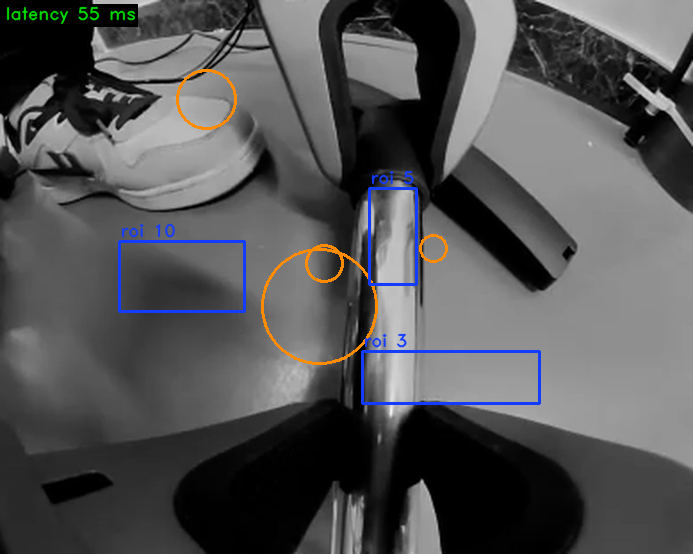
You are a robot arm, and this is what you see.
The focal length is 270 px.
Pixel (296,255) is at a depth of 17.4 cm.
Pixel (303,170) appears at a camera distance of 20.6 cm.
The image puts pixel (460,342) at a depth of 14.1 cm.
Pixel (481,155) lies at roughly 15.2 cm from the camera.
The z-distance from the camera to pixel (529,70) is 25.5 cm.
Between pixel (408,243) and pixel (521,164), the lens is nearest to pixel (408,243).
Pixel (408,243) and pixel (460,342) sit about 7.2 cm from each other.
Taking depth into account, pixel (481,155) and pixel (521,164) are 8.1 cm apart.
